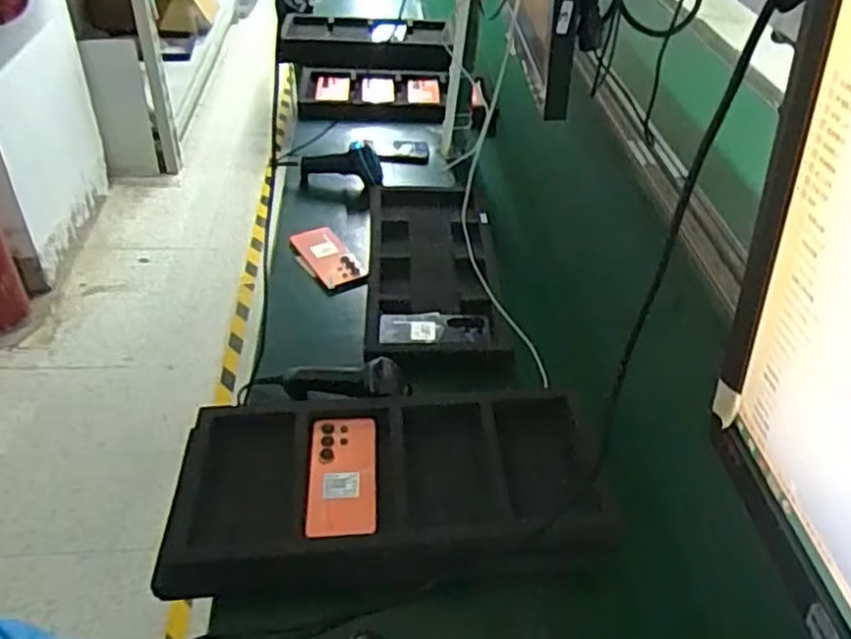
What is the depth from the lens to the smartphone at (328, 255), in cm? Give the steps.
Opposite edges: (303, 231), (350, 285)
True span across the view ≈ 12.6 cm
Apparent span = sqrt((350 - 303)^2 + (285 - 231)^2) = 72 px
Focal length ≈ 710 px
Depth = focal length * true span / apparent span = 710 * 12.6 / 72 = 124.2 cm
